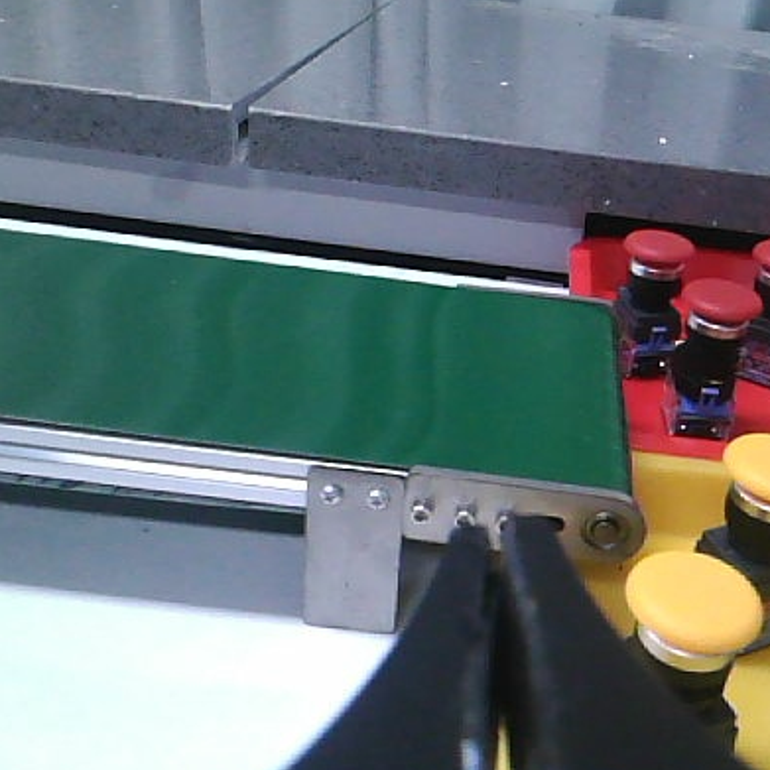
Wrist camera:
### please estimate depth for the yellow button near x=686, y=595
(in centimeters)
27.2 cm

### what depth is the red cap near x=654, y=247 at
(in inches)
20.1 in

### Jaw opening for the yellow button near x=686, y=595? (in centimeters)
3.8 cm

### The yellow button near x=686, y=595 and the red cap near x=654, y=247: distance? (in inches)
10.5 in

